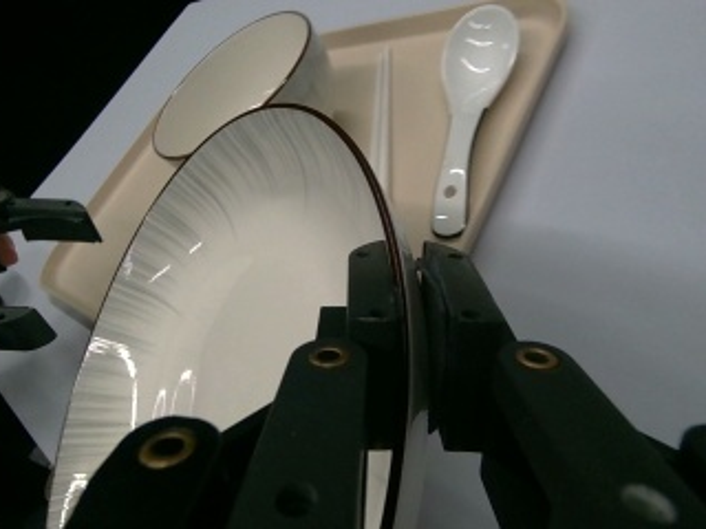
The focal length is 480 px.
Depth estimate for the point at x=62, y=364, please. approx. 0.339 meters
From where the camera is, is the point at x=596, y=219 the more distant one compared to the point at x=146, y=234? no
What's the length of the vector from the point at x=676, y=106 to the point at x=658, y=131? approx. 0.014 meters
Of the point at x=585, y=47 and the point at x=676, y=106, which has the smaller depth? the point at x=676, y=106
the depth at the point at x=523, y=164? approx. 0.220 meters
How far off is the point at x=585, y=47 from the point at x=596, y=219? approx. 0.106 meters
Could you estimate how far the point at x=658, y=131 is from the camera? approx. 0.193 meters
